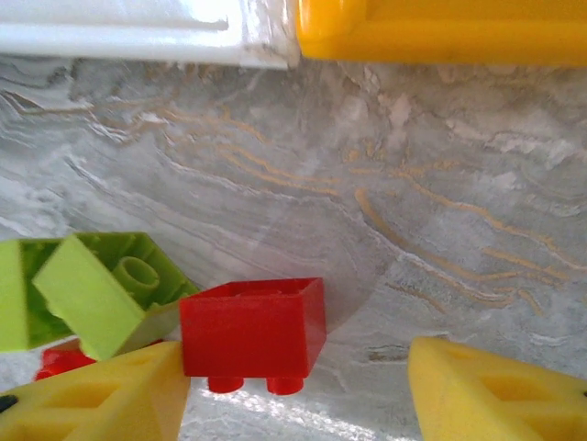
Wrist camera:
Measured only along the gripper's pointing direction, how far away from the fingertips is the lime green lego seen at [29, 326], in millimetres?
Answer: 8 millimetres.
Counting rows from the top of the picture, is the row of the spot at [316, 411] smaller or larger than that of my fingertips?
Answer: Larger.
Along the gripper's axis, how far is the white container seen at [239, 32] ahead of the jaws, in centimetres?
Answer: 2.5 centimetres.
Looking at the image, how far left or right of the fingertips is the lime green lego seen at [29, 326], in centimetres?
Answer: Left 7.6 centimetres.
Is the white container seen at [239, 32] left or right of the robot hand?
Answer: Left.
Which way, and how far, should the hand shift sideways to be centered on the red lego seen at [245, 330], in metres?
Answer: Left 0.013 metres.
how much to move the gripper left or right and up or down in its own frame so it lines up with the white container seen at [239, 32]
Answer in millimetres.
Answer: Left 14 millimetres and up 76 millimetres.
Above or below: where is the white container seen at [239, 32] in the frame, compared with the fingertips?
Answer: Above.
